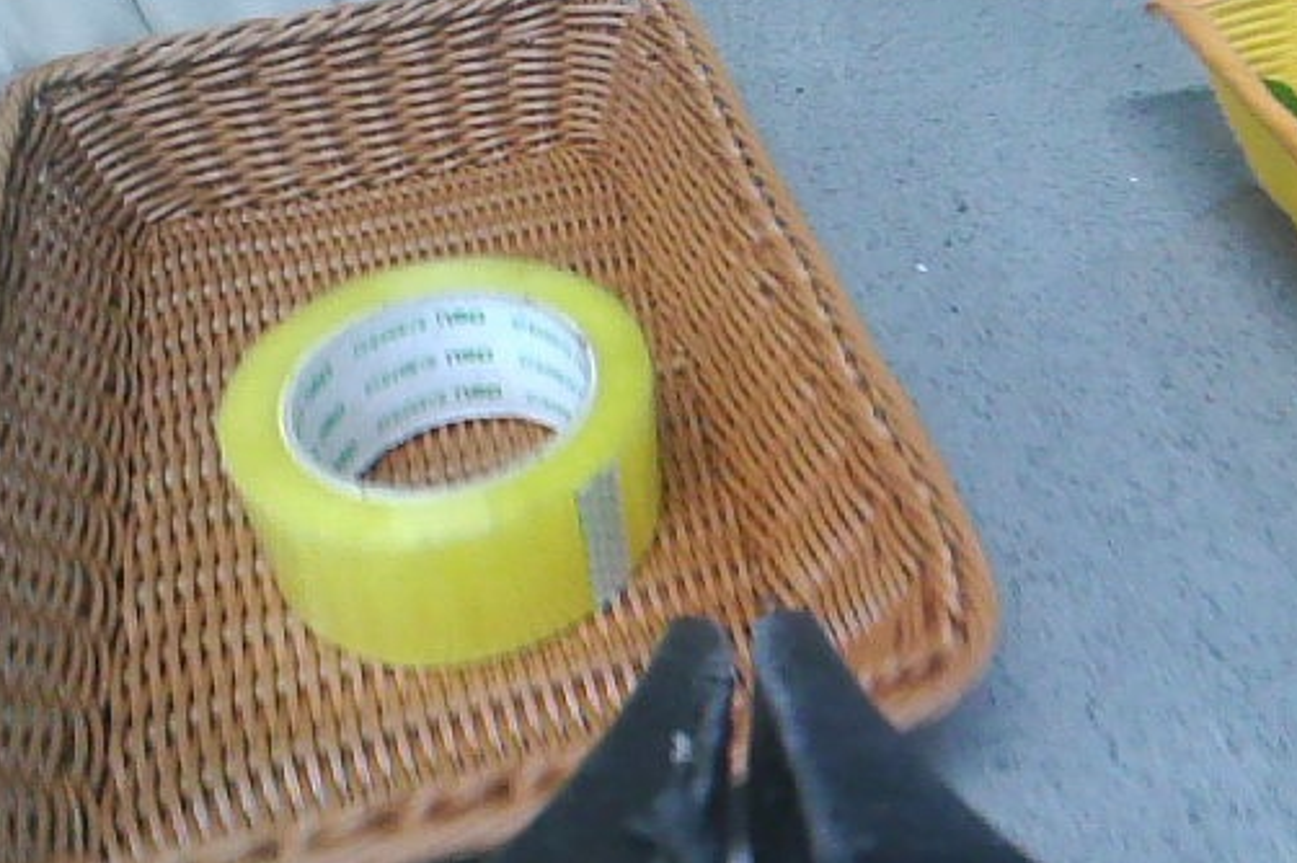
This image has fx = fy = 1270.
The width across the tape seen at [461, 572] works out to 3.9 inches.
